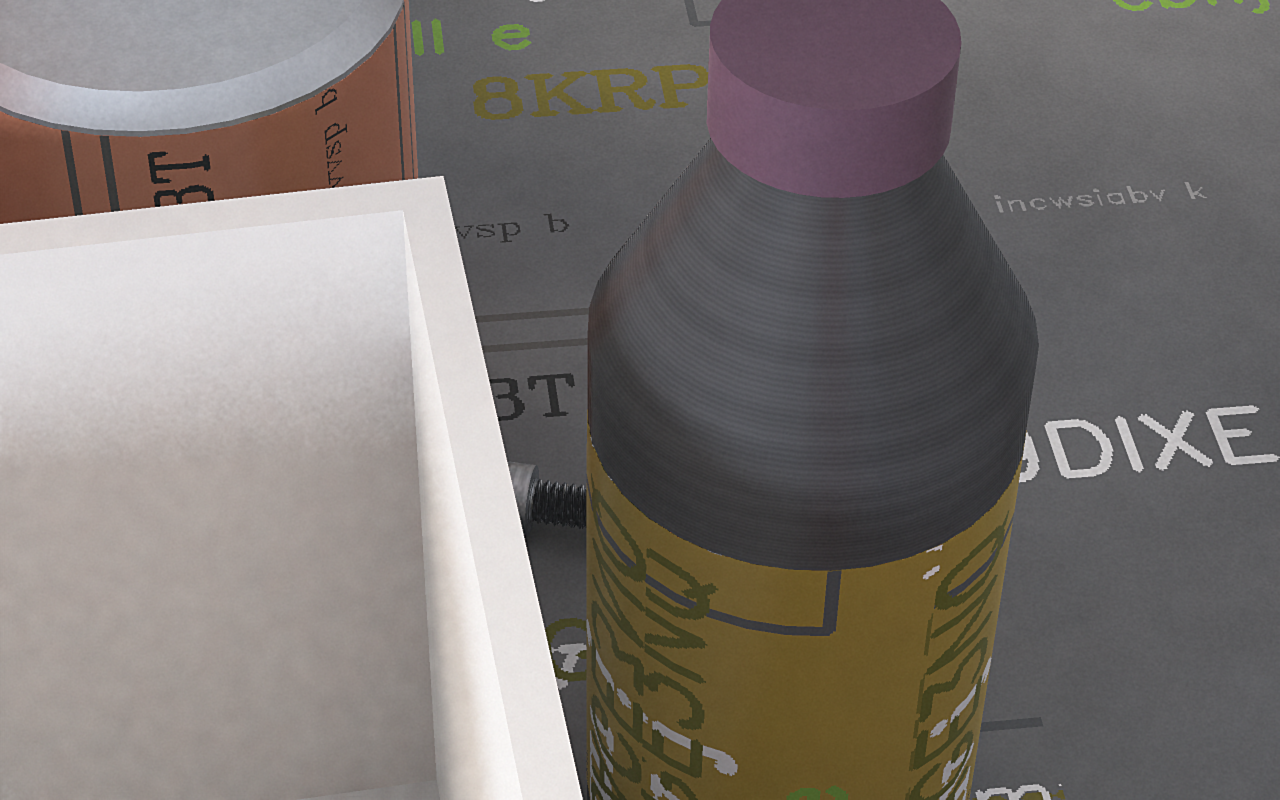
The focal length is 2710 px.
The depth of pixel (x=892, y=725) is 36.9 centimeters.
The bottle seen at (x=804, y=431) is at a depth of 33.2 centimeters.
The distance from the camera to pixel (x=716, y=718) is 36.8 centimeters.
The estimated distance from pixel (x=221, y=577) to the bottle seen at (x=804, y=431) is 10.2 centimeters.
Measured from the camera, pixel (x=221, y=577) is 39.0 centimeters away.
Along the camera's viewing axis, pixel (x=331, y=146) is 40.1 centimeters out.
